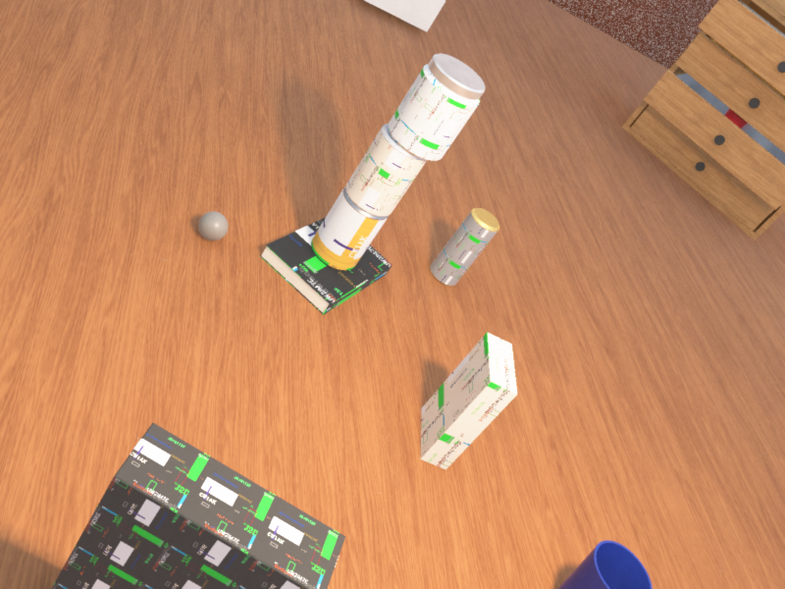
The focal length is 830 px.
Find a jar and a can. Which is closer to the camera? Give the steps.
Jar: pixel (436, 107), depth ~ 102.2 cm
Can: pixel (344, 234), depth ~ 115.3 cm
Comparison: 102.2 < 115.3
Closer to the camera: jar
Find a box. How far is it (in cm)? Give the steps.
Location: (468, 401)
Edges: (421, 457), (511, 351)
Span in the image = sqrt((511 - 421)**2 + (457 - 351)**2) = 139 px
Real span ~ 17.6 cm
Distance = focal length * real span / span in the image = 830 * 17.6 / 139 = 105.1 cm
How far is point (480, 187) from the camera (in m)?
1.702
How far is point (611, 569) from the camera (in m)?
0.977
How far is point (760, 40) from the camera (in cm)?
207.1
